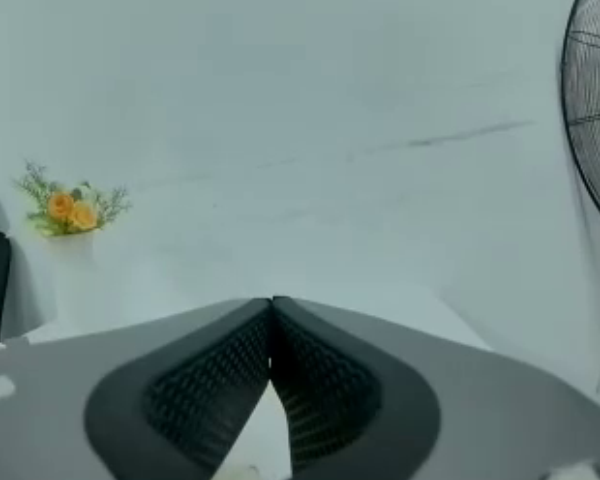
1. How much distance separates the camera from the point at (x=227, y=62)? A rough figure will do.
525 mm.
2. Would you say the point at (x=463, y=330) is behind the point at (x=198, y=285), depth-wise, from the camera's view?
No.
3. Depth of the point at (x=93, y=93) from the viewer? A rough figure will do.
554 mm.
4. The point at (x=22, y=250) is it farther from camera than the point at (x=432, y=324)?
Yes.
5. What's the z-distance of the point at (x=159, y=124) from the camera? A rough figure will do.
560 mm.
